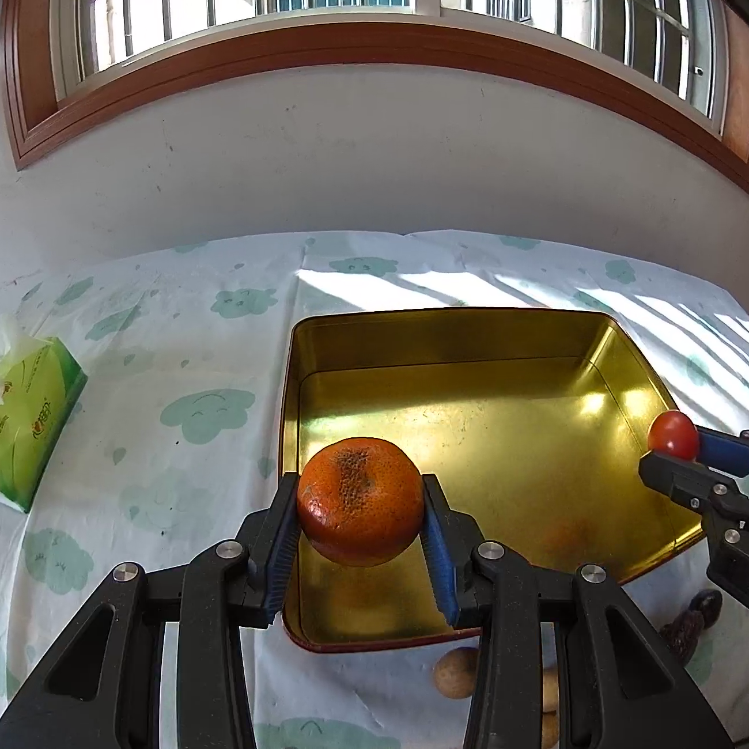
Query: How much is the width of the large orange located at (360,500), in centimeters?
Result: 3.7
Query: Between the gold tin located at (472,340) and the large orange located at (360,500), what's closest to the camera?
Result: large orange
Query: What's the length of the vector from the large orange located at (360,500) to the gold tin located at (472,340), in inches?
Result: 6.8
